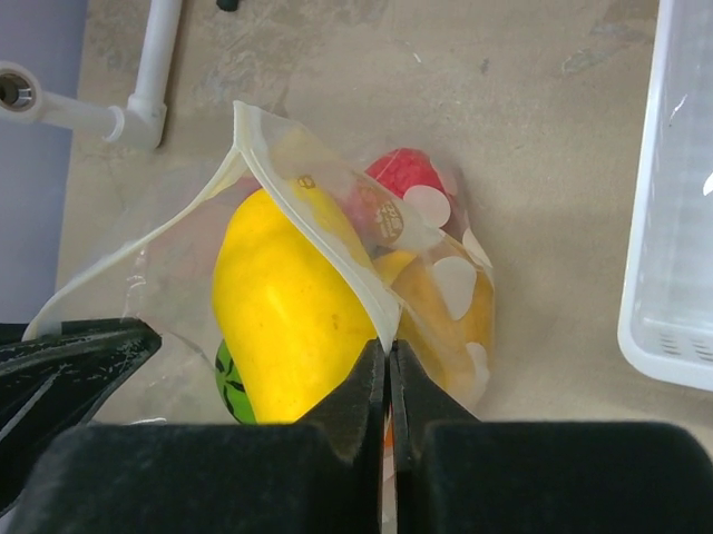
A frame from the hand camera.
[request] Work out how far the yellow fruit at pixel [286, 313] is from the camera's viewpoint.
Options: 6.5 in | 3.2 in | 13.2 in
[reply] 6.5 in
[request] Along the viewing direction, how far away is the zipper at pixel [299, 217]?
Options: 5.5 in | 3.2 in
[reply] 5.5 in
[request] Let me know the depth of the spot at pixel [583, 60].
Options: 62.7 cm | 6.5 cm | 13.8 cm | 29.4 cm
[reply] 29.4 cm
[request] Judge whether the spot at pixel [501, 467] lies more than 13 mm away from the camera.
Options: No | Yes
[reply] Yes
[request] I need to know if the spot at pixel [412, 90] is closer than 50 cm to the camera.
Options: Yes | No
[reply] Yes
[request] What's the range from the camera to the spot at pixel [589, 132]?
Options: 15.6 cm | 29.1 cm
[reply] 29.1 cm
